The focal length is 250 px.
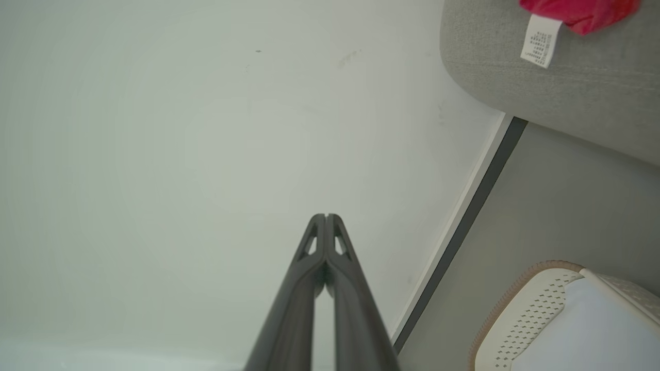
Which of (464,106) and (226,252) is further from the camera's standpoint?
(226,252)

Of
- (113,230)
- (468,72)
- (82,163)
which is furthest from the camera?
(113,230)

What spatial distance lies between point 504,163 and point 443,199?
0.547 ft

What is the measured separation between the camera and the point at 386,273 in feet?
2.499

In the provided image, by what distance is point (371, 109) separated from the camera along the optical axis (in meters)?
0.521

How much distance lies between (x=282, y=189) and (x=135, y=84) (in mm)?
349

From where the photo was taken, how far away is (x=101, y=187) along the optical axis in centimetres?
56.3

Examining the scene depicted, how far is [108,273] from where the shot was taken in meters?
0.685

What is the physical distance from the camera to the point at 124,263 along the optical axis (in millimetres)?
673

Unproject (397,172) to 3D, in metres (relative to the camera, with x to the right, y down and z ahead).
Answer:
(0.169, -0.080, 0.598)

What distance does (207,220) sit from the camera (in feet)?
2.056

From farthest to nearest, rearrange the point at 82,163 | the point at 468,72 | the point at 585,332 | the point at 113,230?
1. the point at 113,230
2. the point at 82,163
3. the point at 585,332
4. the point at 468,72

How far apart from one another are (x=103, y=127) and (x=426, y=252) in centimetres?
84.0

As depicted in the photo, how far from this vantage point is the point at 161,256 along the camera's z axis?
67.3 centimetres

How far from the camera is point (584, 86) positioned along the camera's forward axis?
0.169 meters

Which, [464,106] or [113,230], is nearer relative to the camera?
[464,106]

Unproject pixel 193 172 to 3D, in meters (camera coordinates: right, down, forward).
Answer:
(-0.301, -0.075, 0.563)

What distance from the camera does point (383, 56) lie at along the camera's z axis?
18.65 inches

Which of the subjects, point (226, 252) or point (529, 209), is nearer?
point (529, 209)

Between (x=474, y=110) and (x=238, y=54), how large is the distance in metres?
0.497

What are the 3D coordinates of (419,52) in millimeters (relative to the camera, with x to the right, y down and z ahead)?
(180, -296, 475)

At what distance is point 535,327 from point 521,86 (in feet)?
1.392

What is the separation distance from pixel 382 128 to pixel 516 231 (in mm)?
385
